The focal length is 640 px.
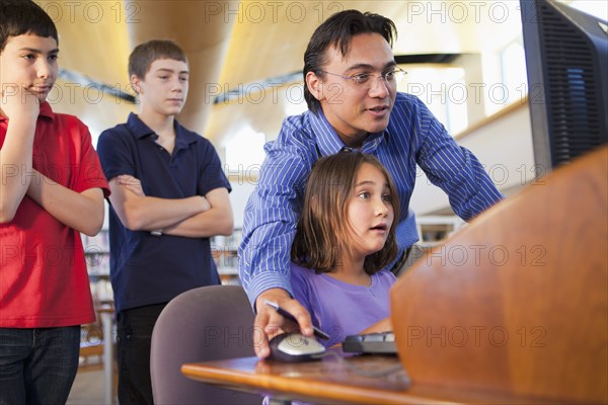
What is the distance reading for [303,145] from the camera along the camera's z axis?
1331 mm

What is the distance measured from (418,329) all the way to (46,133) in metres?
1.23

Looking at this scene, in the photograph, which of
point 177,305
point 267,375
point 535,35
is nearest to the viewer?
point 267,375

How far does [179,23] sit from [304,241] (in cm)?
403

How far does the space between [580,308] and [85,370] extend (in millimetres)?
7025

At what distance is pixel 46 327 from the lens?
4.17ft

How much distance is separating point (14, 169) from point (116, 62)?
5.98 m

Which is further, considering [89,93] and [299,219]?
[89,93]

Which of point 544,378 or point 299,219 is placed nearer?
point 544,378

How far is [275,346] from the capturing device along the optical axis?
67cm

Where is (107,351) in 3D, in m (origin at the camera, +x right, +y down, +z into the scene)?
(-1.24, 0.94, 4.02)

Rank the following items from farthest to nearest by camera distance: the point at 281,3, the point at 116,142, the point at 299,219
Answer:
the point at 281,3 → the point at 116,142 → the point at 299,219

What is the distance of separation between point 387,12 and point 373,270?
17.1 feet

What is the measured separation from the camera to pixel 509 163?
6613mm

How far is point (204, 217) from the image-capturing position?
1893 mm

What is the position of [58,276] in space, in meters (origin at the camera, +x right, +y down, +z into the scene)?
(-0.51, 0.16, 1.33)

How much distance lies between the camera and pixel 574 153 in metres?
0.70

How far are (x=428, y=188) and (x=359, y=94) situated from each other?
792 cm

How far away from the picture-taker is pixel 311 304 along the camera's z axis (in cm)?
116

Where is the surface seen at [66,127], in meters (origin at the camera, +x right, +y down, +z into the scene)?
(-0.56, -0.18, 1.51)

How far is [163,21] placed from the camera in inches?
192

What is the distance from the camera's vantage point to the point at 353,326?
115cm

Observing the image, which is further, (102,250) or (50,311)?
(102,250)
